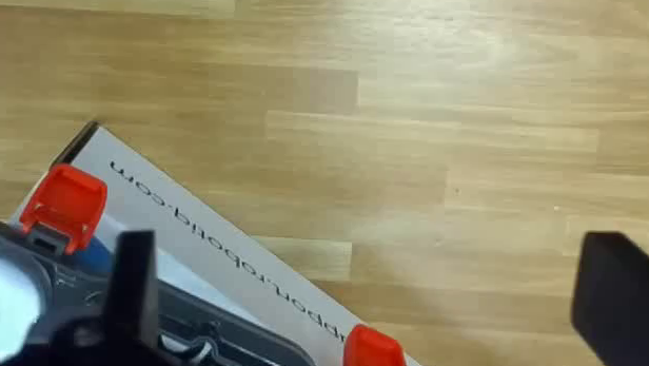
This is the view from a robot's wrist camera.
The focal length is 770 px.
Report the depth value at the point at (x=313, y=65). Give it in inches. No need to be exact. 18
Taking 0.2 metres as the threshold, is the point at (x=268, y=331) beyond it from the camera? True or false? true
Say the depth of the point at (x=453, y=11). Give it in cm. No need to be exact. 46
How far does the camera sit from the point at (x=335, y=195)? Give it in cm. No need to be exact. 49
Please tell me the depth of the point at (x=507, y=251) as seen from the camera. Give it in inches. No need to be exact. 20
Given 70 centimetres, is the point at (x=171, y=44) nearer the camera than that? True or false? true
